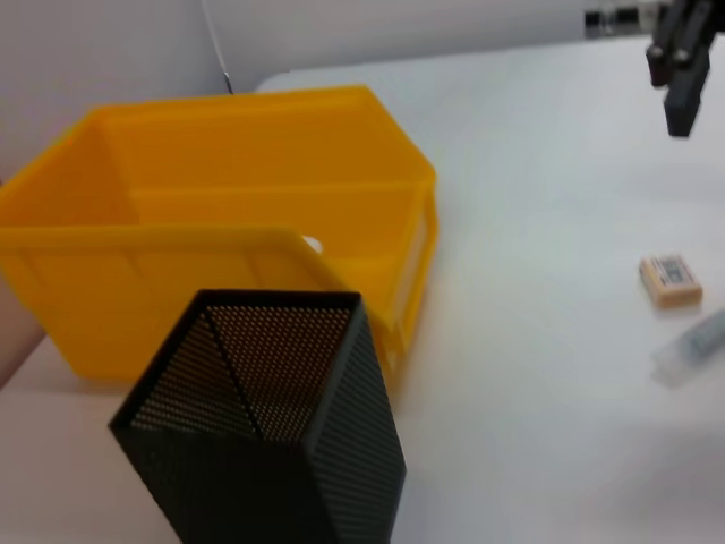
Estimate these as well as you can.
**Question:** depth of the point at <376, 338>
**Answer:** 31.5 centimeters.

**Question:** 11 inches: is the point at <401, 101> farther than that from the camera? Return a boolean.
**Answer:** True

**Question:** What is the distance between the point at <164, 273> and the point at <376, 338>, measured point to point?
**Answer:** approx 10.7 centimeters

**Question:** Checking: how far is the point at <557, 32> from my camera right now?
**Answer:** 72.5 centimeters.

